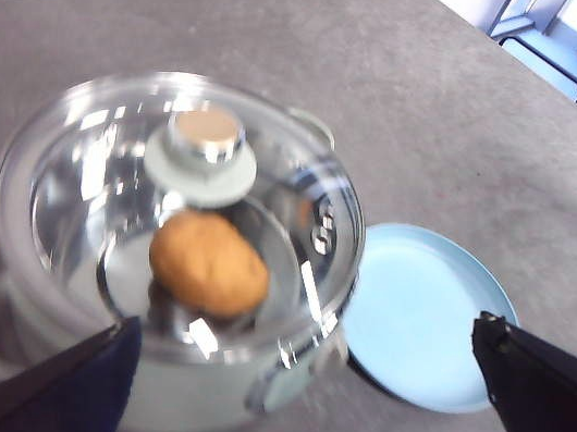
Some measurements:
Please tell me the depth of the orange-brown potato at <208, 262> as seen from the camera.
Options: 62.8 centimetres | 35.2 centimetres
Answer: 35.2 centimetres
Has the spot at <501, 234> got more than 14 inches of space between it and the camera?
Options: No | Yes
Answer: Yes
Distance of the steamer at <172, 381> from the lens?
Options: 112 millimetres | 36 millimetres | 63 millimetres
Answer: 112 millimetres
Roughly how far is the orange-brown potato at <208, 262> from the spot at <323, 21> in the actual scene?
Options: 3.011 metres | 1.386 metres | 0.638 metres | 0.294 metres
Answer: 0.638 metres
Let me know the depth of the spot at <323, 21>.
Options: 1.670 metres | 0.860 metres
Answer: 0.860 metres
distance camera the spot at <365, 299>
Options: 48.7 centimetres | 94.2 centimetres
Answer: 48.7 centimetres
